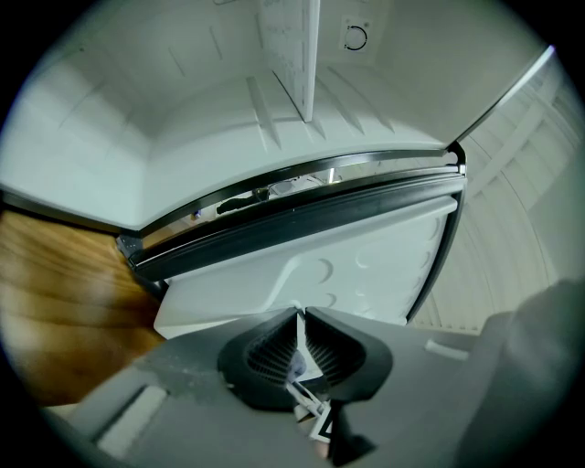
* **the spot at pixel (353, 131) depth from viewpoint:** 11 cm
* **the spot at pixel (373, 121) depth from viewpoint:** 11 cm
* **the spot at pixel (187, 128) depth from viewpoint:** 11 cm
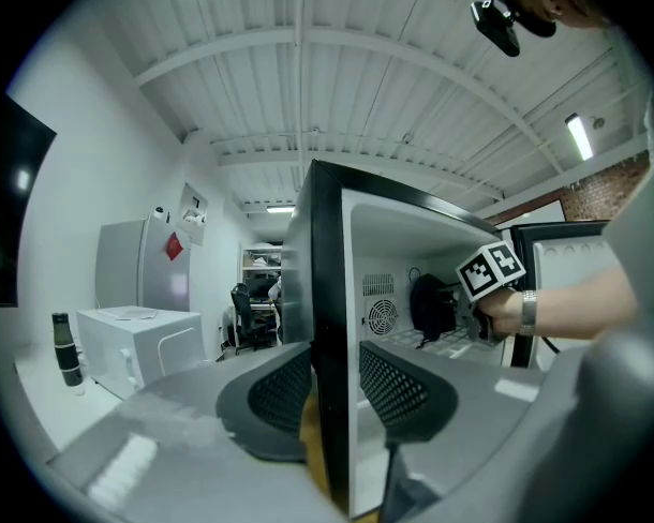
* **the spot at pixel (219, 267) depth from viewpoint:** 228 cm
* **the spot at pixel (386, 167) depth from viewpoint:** 211 cm
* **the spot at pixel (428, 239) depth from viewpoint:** 22 cm
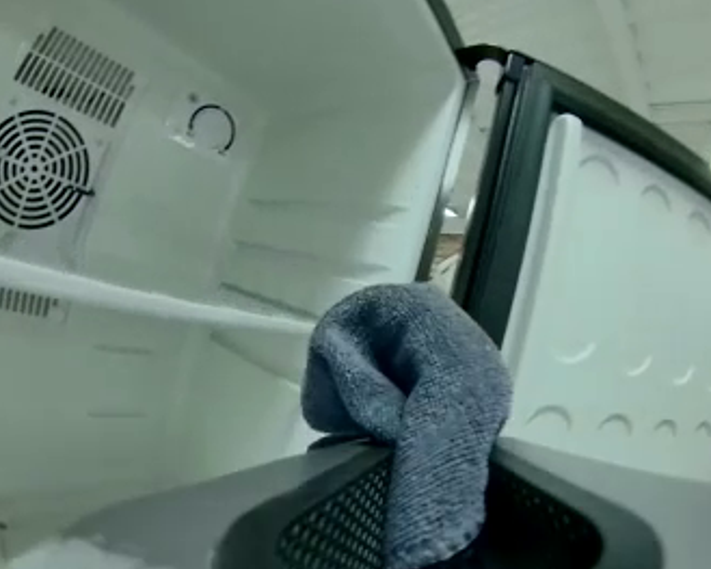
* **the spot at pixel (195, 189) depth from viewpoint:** 29 cm
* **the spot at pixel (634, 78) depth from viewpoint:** 133 cm
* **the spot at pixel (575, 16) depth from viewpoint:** 126 cm
